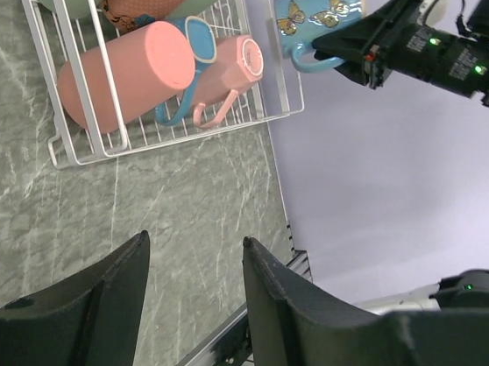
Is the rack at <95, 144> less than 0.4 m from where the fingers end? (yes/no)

yes

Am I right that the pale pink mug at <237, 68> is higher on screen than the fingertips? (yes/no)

yes

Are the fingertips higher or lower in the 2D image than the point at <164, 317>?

higher

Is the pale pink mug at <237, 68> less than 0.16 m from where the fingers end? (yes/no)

no

